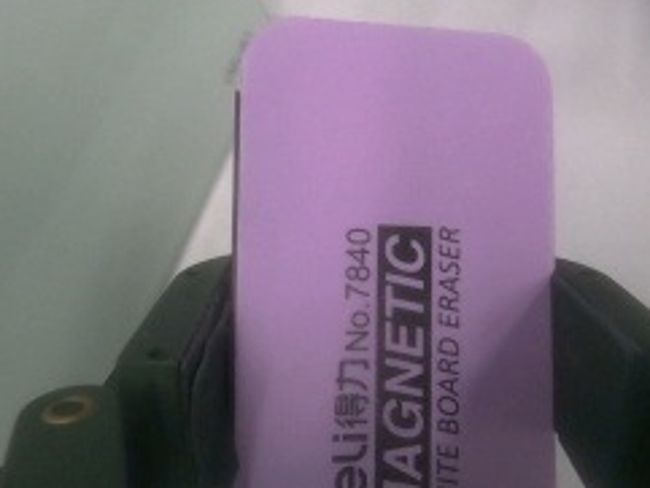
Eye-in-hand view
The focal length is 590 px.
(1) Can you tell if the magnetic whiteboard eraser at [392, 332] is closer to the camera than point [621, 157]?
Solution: yes
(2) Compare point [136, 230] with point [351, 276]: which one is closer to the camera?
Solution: point [351, 276]
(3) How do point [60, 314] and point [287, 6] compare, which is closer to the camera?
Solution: point [60, 314]
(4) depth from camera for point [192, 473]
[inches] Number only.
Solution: 2.6
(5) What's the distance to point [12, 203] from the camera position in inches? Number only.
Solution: 5.2
